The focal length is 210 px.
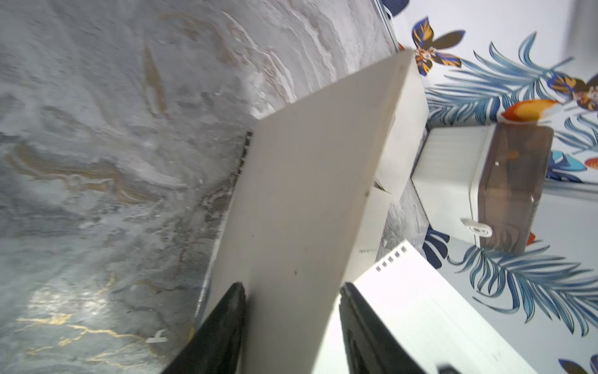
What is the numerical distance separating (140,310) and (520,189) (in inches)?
24.34

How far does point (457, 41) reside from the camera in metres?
0.391

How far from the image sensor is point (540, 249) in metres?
0.578

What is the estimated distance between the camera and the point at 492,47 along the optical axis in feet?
1.227

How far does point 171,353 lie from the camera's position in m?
0.209

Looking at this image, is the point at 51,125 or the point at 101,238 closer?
the point at 51,125

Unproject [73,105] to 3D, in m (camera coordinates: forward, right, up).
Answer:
(0.139, -0.148, 0.045)

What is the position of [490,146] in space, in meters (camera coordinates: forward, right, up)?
(0.457, 0.428, 0.062)

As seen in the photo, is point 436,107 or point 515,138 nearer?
point 515,138

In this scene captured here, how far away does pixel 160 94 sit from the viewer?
16.9 cm

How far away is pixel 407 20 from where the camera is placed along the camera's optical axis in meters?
0.396

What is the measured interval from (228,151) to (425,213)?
0.660 metres

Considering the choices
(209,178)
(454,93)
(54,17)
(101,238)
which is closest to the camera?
(54,17)

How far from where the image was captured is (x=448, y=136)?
530mm

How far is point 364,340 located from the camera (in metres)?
0.070

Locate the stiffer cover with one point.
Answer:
(307,194)

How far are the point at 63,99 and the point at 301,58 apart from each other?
221 mm

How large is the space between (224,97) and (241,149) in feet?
0.165
